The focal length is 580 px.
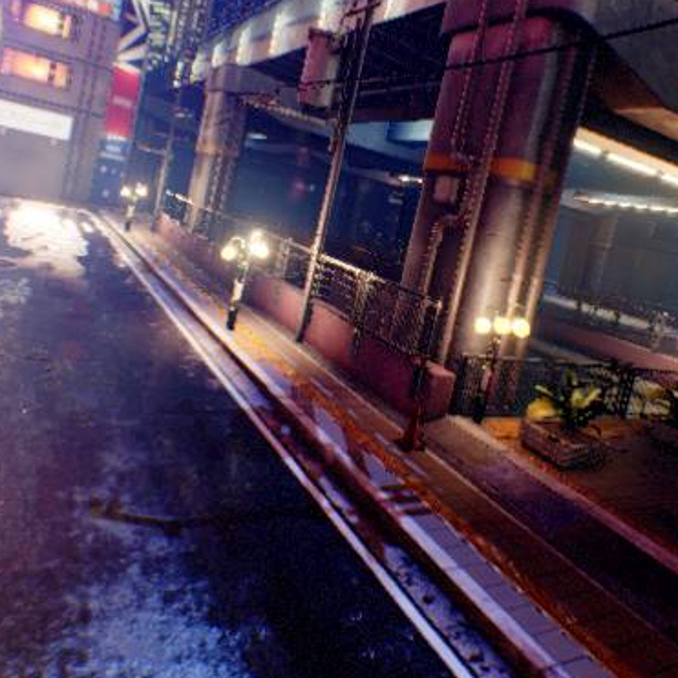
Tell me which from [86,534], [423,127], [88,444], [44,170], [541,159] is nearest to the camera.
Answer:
[86,534]

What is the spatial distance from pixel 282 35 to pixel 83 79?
58.7 feet

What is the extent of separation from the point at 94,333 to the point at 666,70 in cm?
1319

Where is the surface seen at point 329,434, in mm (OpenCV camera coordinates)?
(-99, 1396, 9449)

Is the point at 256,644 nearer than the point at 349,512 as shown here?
Yes

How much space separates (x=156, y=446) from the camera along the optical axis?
842 centimetres

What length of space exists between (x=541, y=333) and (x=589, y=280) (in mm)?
26910

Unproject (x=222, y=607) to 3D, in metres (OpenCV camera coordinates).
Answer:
(-1.00, 2.32, 5.71)

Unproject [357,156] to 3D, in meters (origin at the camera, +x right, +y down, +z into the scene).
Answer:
(1.16, -11.09, 33.87)

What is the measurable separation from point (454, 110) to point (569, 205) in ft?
106

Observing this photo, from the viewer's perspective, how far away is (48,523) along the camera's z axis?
6407 mm

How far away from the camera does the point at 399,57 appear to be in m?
20.4

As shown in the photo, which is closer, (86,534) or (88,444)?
(86,534)

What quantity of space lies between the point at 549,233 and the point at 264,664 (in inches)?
355

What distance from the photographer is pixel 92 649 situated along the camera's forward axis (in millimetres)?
5034

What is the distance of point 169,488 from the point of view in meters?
7.45

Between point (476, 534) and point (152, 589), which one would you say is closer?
point (152, 589)

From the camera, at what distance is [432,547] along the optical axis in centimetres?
689

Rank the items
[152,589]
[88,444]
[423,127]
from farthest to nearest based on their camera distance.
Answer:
[423,127] > [88,444] > [152,589]

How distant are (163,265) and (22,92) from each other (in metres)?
21.9

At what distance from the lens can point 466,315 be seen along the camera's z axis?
1177cm

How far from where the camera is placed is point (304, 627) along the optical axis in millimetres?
5663

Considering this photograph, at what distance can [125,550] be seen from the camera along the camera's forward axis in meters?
6.22
